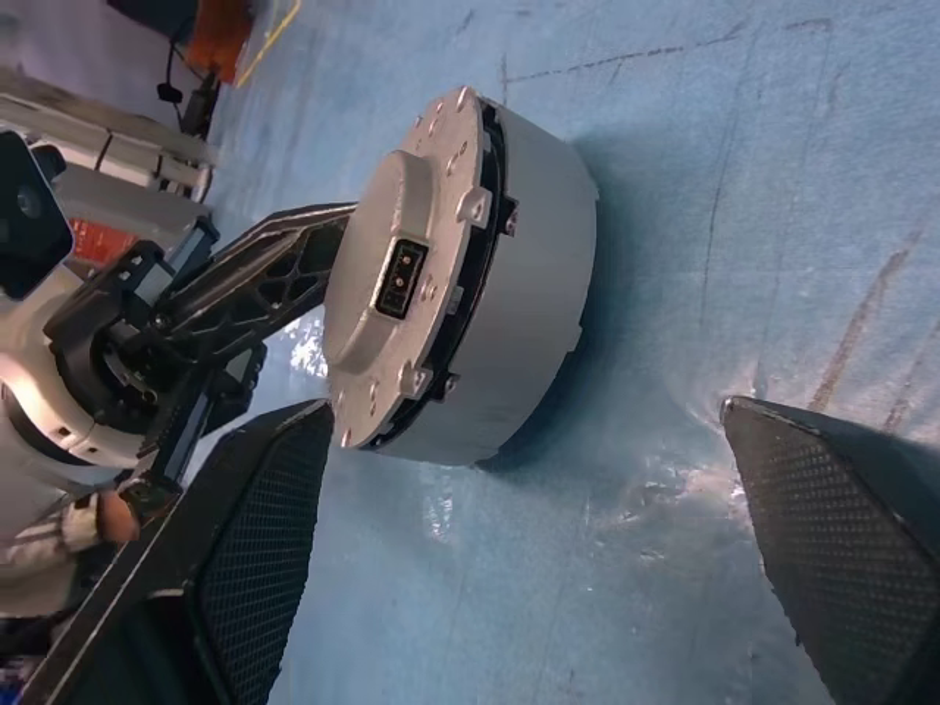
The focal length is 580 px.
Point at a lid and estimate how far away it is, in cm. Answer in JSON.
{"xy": [404, 278], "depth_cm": 12.3}
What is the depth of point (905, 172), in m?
0.090
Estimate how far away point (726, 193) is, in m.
0.116
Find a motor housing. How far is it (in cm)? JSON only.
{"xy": [522, 293], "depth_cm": 11.6}
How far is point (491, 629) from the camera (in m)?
0.148
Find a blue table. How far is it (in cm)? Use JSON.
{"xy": [707, 176], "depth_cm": 12.1}
